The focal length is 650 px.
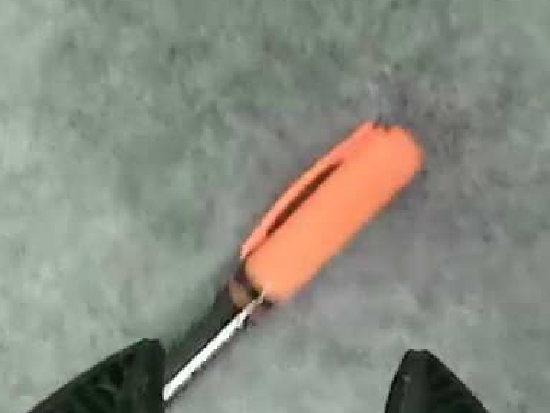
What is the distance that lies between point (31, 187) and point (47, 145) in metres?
0.011

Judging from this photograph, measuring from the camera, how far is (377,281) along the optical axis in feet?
0.488

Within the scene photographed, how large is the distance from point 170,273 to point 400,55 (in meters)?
0.069

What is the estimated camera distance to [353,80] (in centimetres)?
14.2

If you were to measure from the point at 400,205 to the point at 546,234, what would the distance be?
0.031 m

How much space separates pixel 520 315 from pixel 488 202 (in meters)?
0.027

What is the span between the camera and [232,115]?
5.66 inches

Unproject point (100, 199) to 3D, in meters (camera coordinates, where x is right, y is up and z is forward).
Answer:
(-0.040, 0.002, 0.148)

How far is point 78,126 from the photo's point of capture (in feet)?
0.478

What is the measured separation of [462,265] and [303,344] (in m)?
0.040

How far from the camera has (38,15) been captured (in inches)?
5.59

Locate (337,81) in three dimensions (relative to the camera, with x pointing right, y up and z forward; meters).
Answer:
(0.013, 0.026, 0.142)

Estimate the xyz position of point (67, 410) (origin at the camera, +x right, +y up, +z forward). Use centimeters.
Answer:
(-3.4, -3.4, 10.4)

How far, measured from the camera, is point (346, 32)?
14.0 cm

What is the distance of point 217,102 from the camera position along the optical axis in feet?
0.471

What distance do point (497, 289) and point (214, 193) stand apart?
0.066 m

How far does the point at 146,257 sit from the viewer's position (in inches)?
5.89

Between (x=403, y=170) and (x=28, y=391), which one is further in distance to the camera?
(x=28, y=391)

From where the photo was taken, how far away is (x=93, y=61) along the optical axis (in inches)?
5.64
